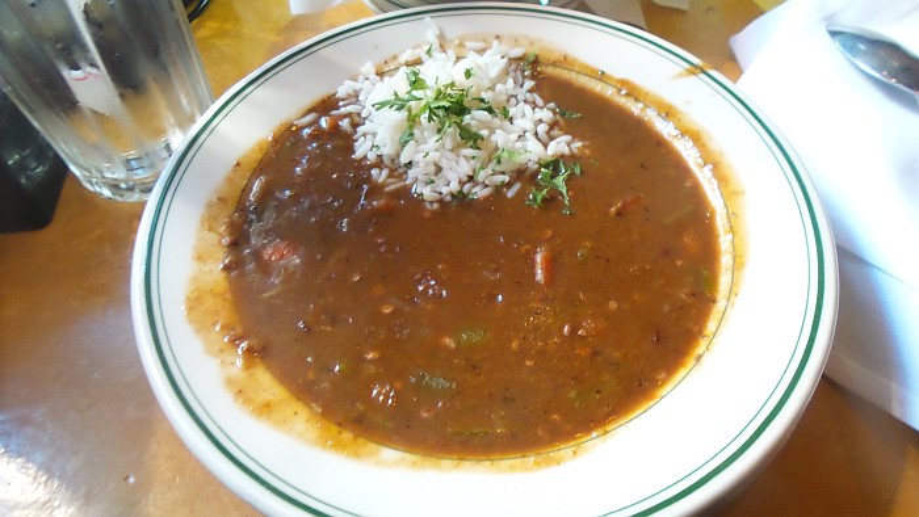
Would the gumbo soup be more than 200 mm from the camera in this shot? Yes
Is the white rice farther from the camera than the surface at [620, 413], or is it the other way around? The white rice
Tell me if the surface at [443, 104] is beyond 200 mm from the camera. Yes
How far does the camera sit from the surface at [101, 232]? ~353 mm
Along the viewing direction, how far away is the surface at [906, 209]? ~308 mm
distance from the gumbo soup at pixel [479, 255] to the white rice at pixel [447, 150]? ~50 mm
Quick check: how far is the surface at [620, 413] from the surface at [101, 232]? ~198 mm
